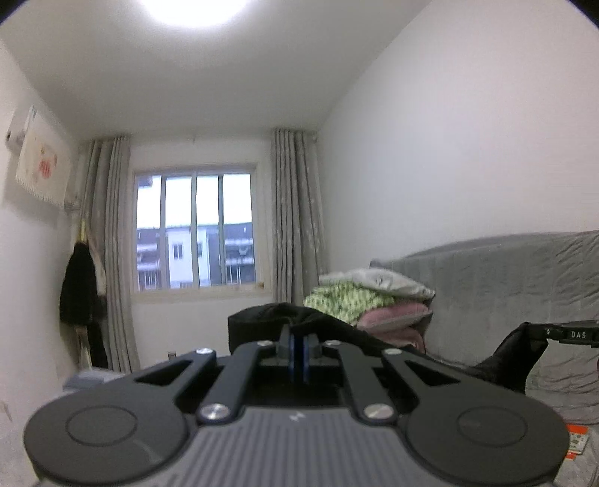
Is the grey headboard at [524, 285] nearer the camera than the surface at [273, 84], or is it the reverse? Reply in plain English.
The grey headboard at [524, 285].
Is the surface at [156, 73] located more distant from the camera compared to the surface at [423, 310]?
Yes
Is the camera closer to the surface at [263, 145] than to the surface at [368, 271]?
No
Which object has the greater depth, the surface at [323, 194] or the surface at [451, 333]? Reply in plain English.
Farther: the surface at [323, 194]
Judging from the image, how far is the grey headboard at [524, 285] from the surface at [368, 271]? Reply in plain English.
Straight line: 0.76 m.
